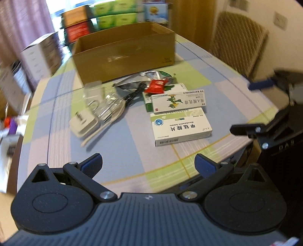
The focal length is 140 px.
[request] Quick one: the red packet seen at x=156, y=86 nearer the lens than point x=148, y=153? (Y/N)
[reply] N
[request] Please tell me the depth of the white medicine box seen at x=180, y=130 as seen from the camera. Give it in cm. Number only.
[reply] 30
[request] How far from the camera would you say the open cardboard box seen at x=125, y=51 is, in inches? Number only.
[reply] 15
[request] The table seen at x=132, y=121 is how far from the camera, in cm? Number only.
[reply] 34
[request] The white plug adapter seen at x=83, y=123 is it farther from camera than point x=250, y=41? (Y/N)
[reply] N
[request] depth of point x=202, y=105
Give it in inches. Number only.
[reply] 14
